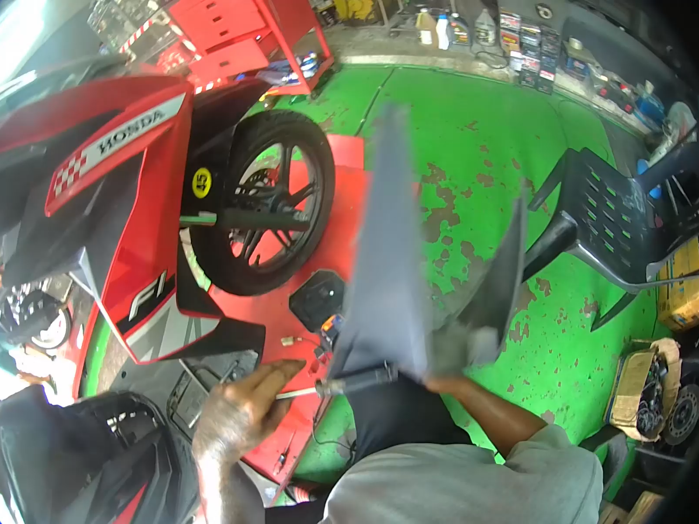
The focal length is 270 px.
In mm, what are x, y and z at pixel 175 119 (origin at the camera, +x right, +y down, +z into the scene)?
(-189, -162, 221)

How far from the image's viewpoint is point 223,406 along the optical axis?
0.228 meters

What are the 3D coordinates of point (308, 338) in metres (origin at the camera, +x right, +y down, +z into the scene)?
(-0.115, 0.222, 0.747)

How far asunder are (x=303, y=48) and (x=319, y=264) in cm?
200.6

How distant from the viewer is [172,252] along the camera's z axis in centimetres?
25.8

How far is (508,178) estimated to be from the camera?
955 mm

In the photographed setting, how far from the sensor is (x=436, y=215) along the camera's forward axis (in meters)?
0.965

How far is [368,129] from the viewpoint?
47.68 inches

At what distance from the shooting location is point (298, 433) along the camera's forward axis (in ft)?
2.138

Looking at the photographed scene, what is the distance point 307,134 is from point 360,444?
0.707m

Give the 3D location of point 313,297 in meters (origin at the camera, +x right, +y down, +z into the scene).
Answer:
(-0.107, 0.107, 0.794)

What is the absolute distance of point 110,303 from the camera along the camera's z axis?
17.9 cm

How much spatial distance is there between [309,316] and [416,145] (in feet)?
2.763

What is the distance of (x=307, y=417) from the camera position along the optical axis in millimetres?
675

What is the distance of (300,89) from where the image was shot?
1260 millimetres

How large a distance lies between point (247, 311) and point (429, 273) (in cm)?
61.9
